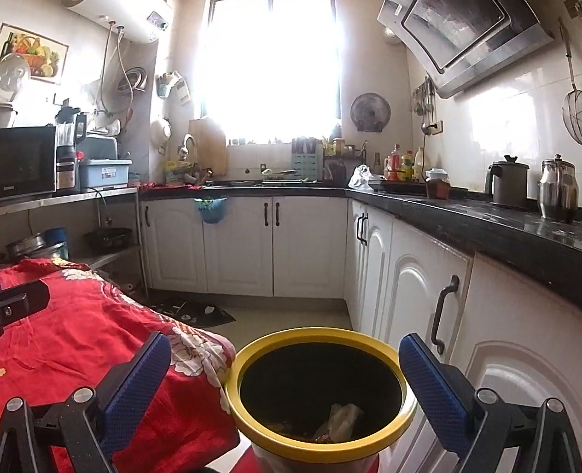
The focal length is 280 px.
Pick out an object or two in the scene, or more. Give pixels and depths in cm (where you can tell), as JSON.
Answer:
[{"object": "trash bin", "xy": [320, 420], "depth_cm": 47.1}, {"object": "white cabinet doors", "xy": [421, 286], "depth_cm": 48.5}, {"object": "metal pot", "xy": [557, 187]}, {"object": "kettle", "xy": [509, 180], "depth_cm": 68.9}, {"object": "red floral cloth", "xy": [80, 347], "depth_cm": 28.2}, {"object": "dark counter", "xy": [518, 231], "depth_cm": 18.3}]

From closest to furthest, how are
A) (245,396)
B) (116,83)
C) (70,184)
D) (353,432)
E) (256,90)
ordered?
(245,396) < (353,432) < (70,184) < (116,83) < (256,90)

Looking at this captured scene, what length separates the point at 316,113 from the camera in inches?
80.22

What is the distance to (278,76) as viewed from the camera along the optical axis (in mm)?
2018

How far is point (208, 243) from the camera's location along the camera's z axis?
1613 mm

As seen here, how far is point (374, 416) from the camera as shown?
39.9cm

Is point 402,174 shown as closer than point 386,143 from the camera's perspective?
Yes

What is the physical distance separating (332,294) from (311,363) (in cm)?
118.1

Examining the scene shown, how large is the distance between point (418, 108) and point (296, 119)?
36.20 inches

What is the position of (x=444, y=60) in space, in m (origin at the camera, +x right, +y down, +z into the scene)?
(0.775, -0.910, 1.068)

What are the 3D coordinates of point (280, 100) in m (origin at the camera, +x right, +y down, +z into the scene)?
(-0.080, -1.077, 2.045)

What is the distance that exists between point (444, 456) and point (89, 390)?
44.1 cm

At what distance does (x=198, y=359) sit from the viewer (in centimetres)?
30.4

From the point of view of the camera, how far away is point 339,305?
1635 mm

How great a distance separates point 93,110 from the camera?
4.749 feet

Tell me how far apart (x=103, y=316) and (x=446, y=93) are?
165.7 centimetres

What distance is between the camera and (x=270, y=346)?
1.438 feet
